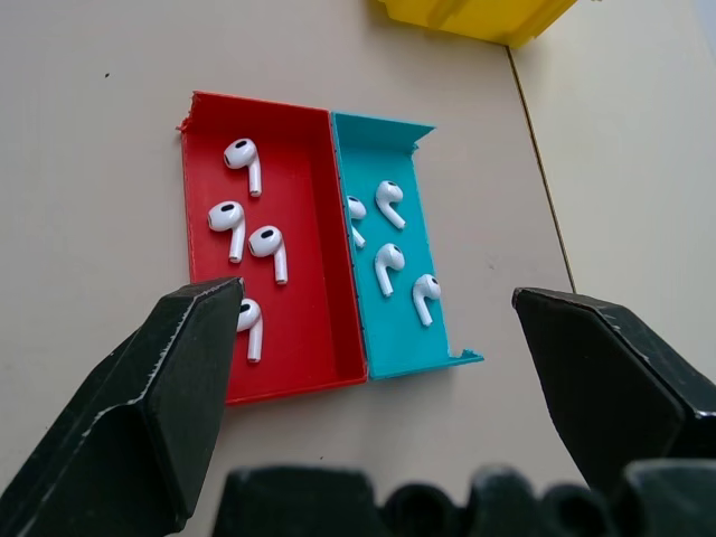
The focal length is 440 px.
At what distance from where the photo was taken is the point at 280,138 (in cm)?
24.0

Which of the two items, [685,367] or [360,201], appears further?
[360,201]

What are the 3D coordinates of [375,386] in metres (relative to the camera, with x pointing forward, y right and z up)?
(0.230, 0.012, -0.062)

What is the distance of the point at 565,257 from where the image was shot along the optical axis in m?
0.33

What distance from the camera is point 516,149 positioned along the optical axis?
33.6 centimetres

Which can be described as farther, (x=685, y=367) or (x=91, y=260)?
(x=91, y=260)

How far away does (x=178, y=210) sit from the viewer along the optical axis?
0.22 m

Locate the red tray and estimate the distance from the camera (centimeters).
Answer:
(208,169), 22.5 centimeters

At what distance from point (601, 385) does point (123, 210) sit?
0.666ft

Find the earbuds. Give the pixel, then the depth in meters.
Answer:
(266,242), 0.217 meters

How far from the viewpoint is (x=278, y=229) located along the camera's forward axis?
220mm

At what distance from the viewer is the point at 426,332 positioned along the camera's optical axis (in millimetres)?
250

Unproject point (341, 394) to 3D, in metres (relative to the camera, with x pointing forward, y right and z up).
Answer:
(0.222, -0.005, -0.064)

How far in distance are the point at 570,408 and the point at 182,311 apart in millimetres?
73

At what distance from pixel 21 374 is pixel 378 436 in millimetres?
156

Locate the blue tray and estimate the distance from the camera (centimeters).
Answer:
(404, 134), 26.4 centimeters

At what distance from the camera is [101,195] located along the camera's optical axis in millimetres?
202

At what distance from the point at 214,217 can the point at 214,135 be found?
4.8cm

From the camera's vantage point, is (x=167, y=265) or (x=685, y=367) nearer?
(x=685, y=367)

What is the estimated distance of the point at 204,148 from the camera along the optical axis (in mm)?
227
